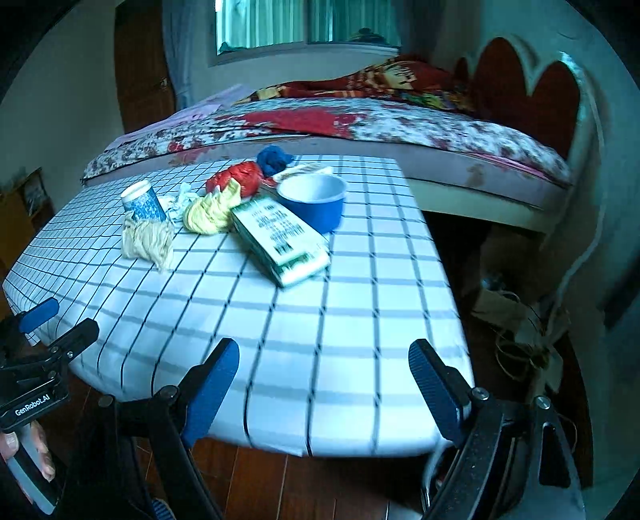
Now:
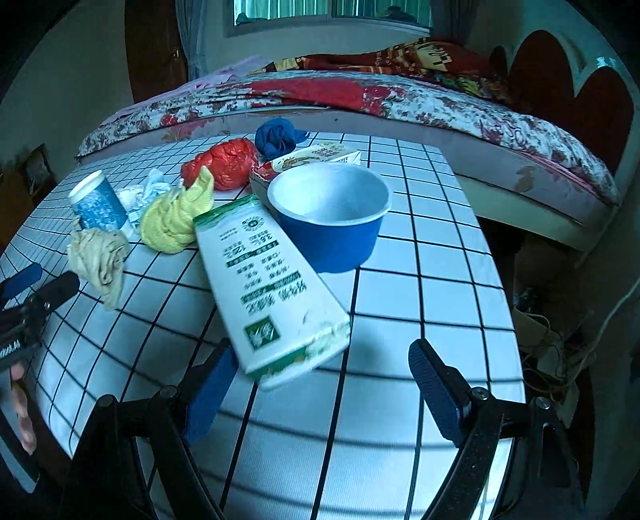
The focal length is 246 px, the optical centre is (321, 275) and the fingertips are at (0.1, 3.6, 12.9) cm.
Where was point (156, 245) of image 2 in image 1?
[201, 228]
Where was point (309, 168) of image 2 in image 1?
[299, 177]
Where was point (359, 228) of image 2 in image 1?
[331, 204]
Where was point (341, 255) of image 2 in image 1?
[321, 220]
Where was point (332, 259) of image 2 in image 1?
[316, 222]
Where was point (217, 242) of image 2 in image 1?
[251, 217]
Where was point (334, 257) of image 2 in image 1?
[317, 221]
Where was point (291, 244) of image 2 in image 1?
[293, 214]
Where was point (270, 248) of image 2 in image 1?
[282, 217]
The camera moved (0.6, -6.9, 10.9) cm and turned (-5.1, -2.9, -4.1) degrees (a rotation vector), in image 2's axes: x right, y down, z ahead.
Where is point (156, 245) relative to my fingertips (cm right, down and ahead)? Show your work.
In image 1: (201, 228)
Lens distortion: too large to triangulate
Depth by eye ≈ 17.3 cm
Right of the camera ≈ -14.0 cm
Down from the camera ≈ -2.6 cm
From the fingertips = (right, down, depth) − fingertips = (-14.0, -2.6, 17.3) − (0.1, 3.6, 12.9) = (-14.1, -6.2, 4.4) cm
Between the fingers? no
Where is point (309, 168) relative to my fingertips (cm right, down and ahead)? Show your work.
In image 1: (299, 177)
Lens distortion: too large to triangulate
Depth by eye ≈ 17.7 cm
Right of the camera ≈ -0.9 cm
Down from the camera ≈ -8.3 cm
From the fingertips = (right, down, depth) − fingertips = (-0.9, -8.3, 17.7) − (0.1, 3.6, 12.9) = (-1.0, -11.9, 4.8) cm
Between the fingers? no
